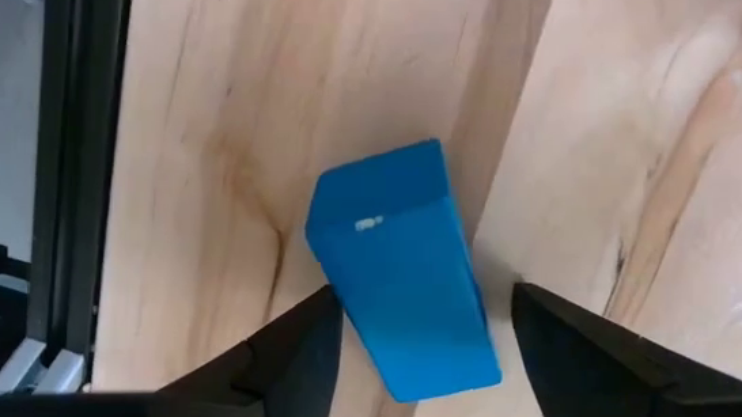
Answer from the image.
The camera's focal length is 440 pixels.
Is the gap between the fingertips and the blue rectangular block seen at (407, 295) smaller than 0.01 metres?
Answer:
No.
